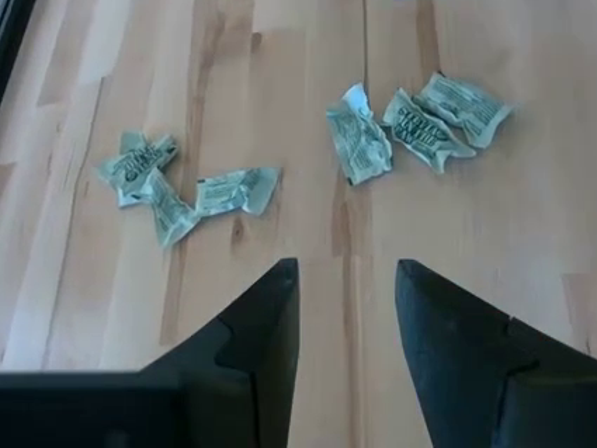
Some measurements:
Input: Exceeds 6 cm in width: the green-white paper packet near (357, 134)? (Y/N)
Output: N
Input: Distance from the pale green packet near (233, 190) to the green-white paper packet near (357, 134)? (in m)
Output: 0.083 m
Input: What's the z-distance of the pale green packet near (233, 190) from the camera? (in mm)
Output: 283 mm
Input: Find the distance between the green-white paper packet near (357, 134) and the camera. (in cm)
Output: 26.5 cm
